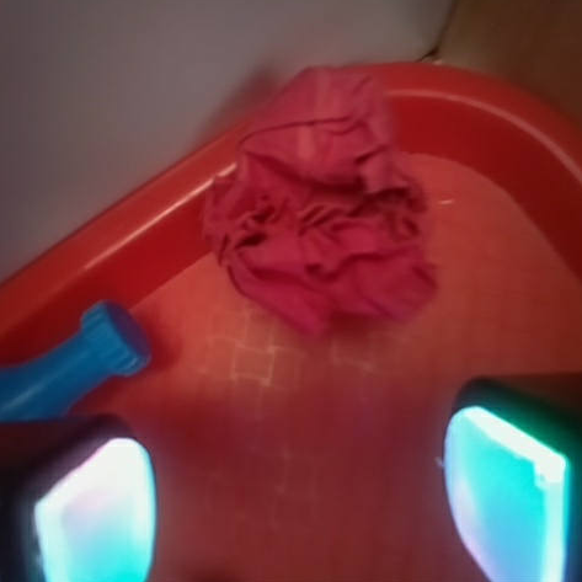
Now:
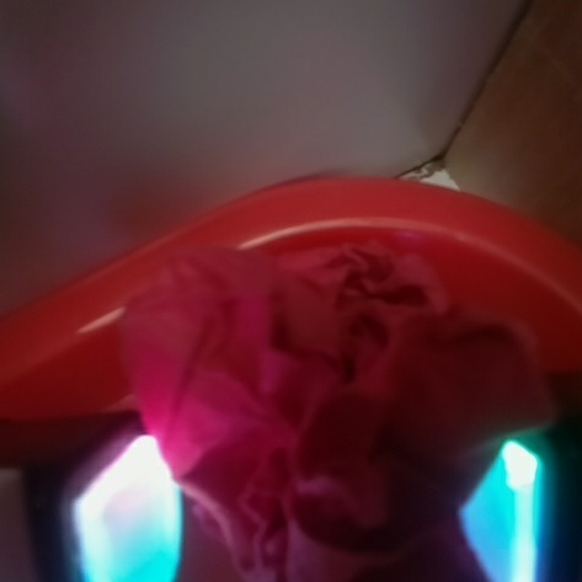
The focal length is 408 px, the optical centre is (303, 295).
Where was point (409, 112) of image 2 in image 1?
[409, 14]
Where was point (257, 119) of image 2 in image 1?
[312, 26]
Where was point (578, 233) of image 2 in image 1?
[535, 89]
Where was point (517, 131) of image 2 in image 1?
[487, 20]
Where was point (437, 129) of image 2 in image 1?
[431, 27]
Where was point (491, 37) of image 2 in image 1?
out of view
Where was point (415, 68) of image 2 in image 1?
out of view
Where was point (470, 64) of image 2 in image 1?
out of view
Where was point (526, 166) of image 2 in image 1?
[496, 46]
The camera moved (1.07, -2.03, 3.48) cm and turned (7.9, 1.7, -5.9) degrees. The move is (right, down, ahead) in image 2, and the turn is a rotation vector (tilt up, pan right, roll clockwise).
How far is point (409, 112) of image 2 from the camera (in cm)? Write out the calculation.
In image 1: (409, 14)
Lens distortion: too large to triangulate
Depth ≈ 7.1 cm
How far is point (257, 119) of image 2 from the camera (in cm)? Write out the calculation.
In image 1: (312, 26)
Lens distortion: too large to triangulate
Depth ≈ 5.6 cm
